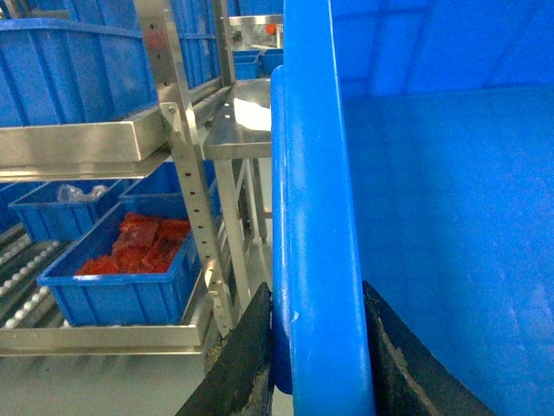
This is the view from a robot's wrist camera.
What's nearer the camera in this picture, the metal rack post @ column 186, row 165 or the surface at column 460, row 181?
surface at column 460, row 181
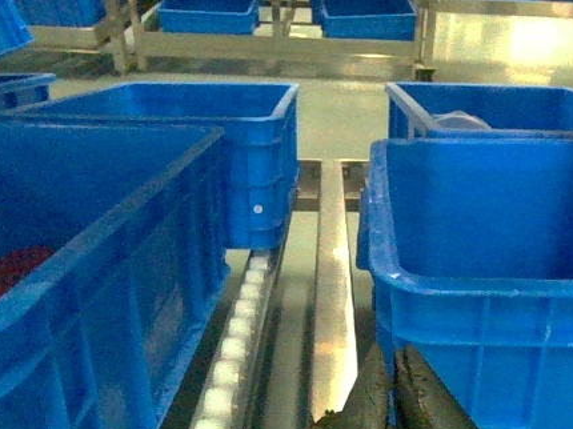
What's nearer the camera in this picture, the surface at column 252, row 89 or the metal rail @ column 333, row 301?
metal rail @ column 333, row 301
